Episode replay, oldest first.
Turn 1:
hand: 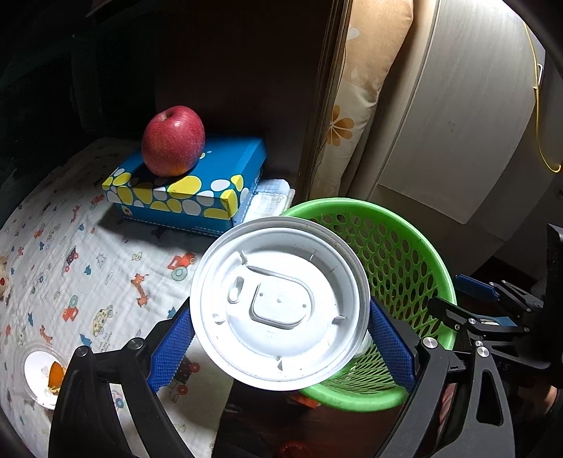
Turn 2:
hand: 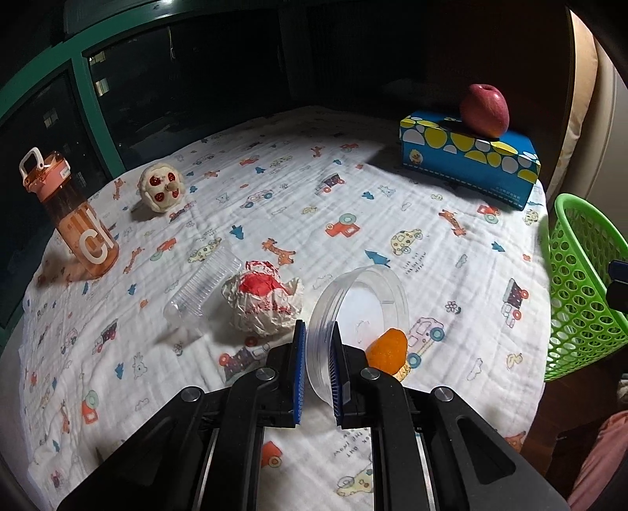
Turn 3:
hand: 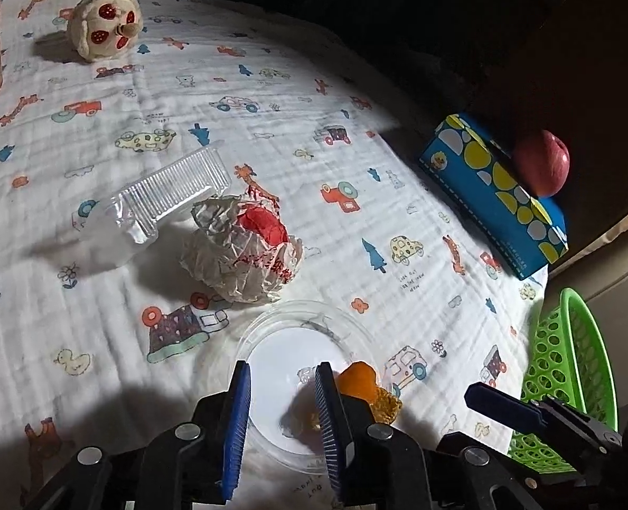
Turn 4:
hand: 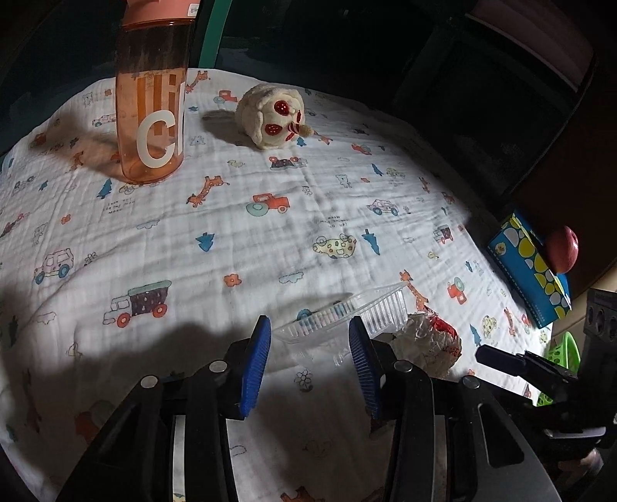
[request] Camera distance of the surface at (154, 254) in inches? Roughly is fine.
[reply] The camera's distance to the surface at (154, 254) comes out to 6 inches.
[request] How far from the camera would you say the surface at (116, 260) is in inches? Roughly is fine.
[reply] The estimated depth of the surface at (116, 260) from the camera is 6 inches.
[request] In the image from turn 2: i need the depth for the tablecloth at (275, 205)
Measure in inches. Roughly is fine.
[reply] The camera sees the tablecloth at (275, 205) at a depth of 13 inches.
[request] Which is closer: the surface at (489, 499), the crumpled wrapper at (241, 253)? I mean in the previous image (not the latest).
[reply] Of the surface at (489, 499) and the crumpled wrapper at (241, 253), the camera is closer to the surface at (489, 499).
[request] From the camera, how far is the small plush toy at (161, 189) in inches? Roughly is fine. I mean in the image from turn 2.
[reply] The small plush toy at (161, 189) has a depth from the camera of 13 inches.
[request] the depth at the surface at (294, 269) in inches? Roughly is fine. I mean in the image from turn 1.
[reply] From where the picture was taken, the surface at (294, 269) is about 5 inches away.
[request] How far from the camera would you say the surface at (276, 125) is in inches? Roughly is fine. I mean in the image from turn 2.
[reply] From where the picture was taken, the surface at (276, 125) is about 22 inches away.
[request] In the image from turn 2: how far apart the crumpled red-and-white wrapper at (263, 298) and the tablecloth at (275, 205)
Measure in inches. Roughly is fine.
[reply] The direct distance between the crumpled red-and-white wrapper at (263, 298) and the tablecloth at (275, 205) works out to 7 inches.
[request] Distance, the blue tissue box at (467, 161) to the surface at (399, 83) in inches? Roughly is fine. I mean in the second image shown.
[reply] The distance of the blue tissue box at (467, 161) from the surface at (399, 83) is about 15 inches.
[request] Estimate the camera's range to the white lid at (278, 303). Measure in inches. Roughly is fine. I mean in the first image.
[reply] The z-distance from the camera to the white lid at (278, 303) is 4 inches.
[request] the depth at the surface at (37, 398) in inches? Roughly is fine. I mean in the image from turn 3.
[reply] The surface at (37, 398) has a depth from the camera of 4 inches.
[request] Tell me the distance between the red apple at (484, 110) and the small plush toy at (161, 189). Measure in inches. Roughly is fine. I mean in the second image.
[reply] Between the red apple at (484, 110) and the small plush toy at (161, 189), the distance is 19 inches.
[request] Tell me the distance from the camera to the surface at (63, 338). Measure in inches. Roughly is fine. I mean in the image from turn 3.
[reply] The range from the camera to the surface at (63, 338) is 5 inches.
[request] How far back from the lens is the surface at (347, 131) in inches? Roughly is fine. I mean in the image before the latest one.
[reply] The camera's distance to the surface at (347, 131) comes out to 14 inches.
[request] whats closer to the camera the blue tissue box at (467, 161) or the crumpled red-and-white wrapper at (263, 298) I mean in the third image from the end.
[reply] The nearer to the camera, of the blue tissue box at (467, 161) and the crumpled red-and-white wrapper at (263, 298), is the crumpled red-and-white wrapper.
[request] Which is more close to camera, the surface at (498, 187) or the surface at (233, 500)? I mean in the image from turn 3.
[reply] Of the two, the surface at (498, 187) and the surface at (233, 500), the one nearest the camera is the surface at (233, 500).
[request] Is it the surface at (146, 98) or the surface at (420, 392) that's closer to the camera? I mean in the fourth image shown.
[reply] Of the two, the surface at (146, 98) and the surface at (420, 392), the one nearest the camera is the surface at (420, 392).
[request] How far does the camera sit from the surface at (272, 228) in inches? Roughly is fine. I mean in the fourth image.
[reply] The picture puts the surface at (272, 228) at a depth of 8 inches.
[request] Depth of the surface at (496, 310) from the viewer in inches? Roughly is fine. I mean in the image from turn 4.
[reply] By my estimate, the surface at (496, 310) is 10 inches from the camera.
